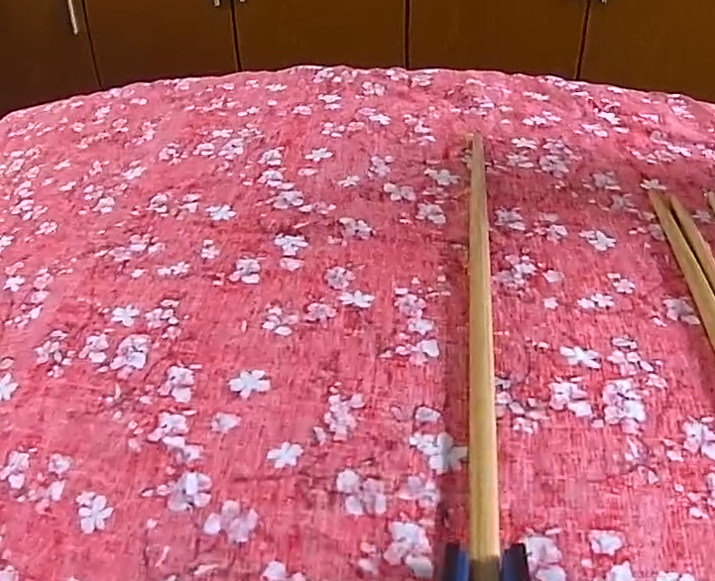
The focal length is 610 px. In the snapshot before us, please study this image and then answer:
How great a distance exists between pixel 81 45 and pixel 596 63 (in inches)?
49.07

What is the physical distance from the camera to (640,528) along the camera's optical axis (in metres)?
0.125

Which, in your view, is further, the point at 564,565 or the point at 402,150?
the point at 402,150

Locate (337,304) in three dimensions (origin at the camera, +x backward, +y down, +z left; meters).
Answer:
(-0.196, 0.004, 0.006)

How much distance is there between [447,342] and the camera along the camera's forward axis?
0.179 m

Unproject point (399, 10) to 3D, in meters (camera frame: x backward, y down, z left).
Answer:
(-1.266, -0.630, -0.063)

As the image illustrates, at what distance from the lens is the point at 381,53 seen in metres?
1.337

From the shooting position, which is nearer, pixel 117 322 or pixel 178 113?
pixel 117 322

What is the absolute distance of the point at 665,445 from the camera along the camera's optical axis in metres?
0.143

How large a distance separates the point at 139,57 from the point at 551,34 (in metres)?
0.970

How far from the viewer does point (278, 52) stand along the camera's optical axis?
1.358 metres

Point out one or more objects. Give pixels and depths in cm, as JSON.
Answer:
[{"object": "single chopstick", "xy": [482, 385], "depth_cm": 15.9}, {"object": "crinkled red tablecloth", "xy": [90, 365], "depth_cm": 18.6}]

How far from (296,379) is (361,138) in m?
0.151

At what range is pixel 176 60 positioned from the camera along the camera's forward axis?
1387mm

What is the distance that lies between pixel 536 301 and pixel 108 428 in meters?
0.137

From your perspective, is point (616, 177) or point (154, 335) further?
point (616, 177)

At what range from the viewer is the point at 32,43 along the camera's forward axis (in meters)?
1.361

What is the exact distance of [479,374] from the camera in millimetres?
162
